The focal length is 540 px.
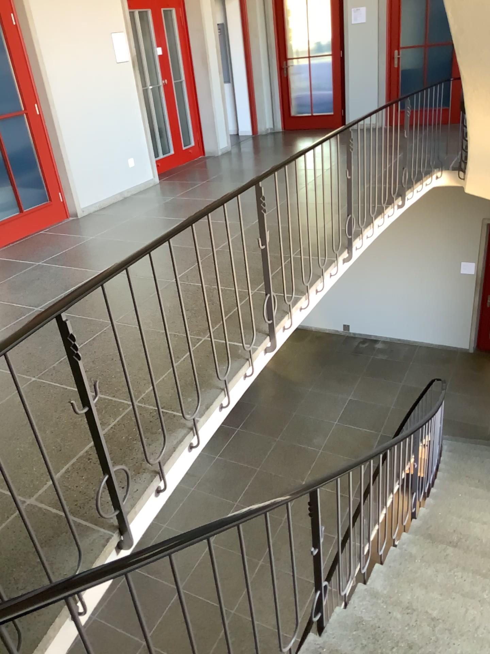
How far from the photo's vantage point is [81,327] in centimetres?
325

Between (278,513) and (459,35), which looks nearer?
(278,513)

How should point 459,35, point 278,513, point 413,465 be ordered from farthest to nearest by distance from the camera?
point 413,465 > point 459,35 > point 278,513

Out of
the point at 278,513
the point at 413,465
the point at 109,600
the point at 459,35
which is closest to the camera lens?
the point at 109,600

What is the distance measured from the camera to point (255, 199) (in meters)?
2.76

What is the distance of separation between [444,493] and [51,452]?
12.4 feet

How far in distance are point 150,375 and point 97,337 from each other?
53 centimetres

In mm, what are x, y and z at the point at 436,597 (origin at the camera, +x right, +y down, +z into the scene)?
(1071, 1544, 3004)

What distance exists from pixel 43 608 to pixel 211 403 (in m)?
1.20

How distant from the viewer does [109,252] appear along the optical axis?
4.73m

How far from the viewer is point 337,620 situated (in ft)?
8.55

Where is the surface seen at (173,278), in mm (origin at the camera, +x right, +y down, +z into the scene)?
(-295, -174, 2268)

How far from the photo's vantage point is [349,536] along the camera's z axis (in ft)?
9.10

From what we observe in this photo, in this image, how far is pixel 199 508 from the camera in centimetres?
261

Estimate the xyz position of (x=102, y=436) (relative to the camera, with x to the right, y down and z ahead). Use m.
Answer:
(-0.62, 0.51, 2.37)

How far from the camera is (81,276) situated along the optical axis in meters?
4.30

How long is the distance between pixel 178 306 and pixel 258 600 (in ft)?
3.73

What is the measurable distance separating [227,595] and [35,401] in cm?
141

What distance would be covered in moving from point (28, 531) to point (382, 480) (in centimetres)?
204

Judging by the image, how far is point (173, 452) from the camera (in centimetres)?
239

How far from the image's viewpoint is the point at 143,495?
212 centimetres
